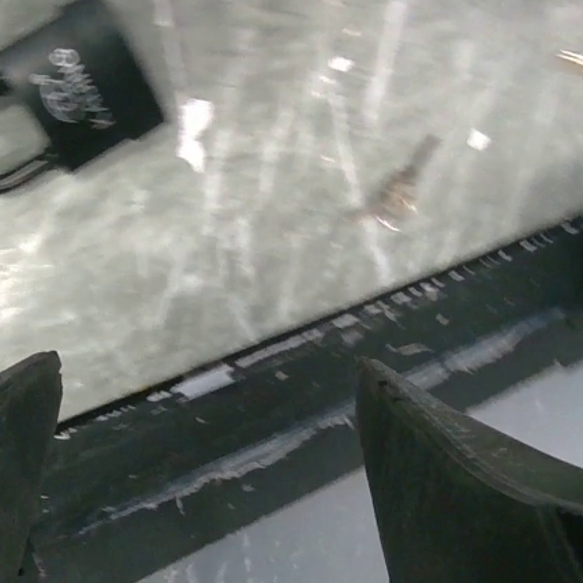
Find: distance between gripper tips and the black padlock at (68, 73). Around 5.3 inches, I'd say.
